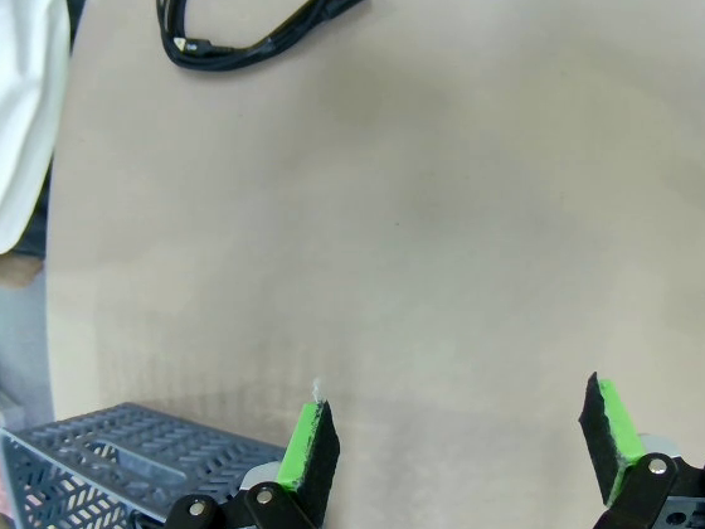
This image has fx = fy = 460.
Which is nearer to us in this shot, the spot at 489,432 or the spot at 83,324? spot at 489,432
How much is the distance from the spot at 442,294 to the spot at 453,124 (mm)? Digits only. 102
Less than 200 mm between the lens and the spot at 453,124? (Y/N) N
So how far away from us is the spot at 278,139 in this picture (mm)? Digits only. 297
distance camera the spot at 442,294
(Unit: mm) Digits only. 266
nearer the camera? the spot at 393,92 or the spot at 25,212 spot at 393,92
